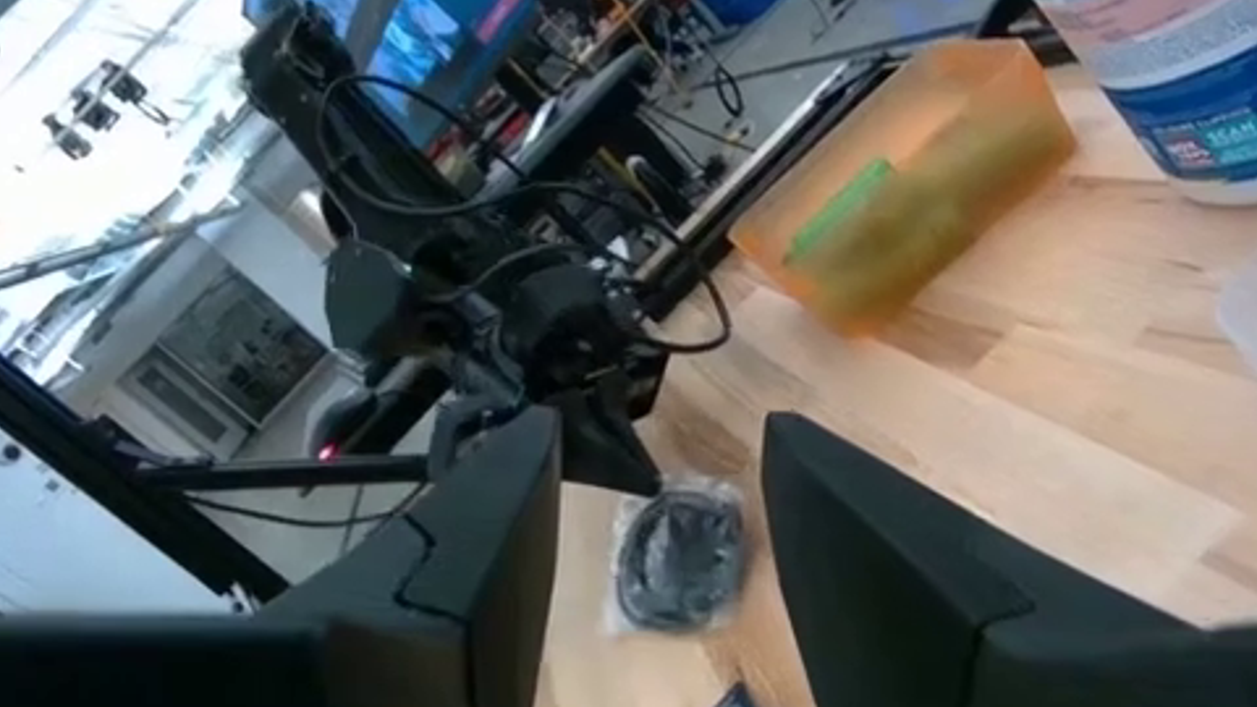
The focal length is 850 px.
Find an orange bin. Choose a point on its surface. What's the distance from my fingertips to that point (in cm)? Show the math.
Where the fingertips would meet: pixel (664, 445), depth ≈ 10.9 cm
Orange bin: pixel (957, 140), depth ≈ 46.0 cm
Forward = object depth − fingertip depth = 46.0 − 10.9 = 35.1 cm
Right of the fingertips ≈ 19.3 cm
Down from the fingertips ≈ -10.6 cm
Distance = √(forward² + right² + down²) = √(35.1² + 19.3² + (-10.6)²) = 41.4 cm
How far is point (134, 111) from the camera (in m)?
4.466
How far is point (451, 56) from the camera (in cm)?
119.4
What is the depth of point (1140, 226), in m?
0.384
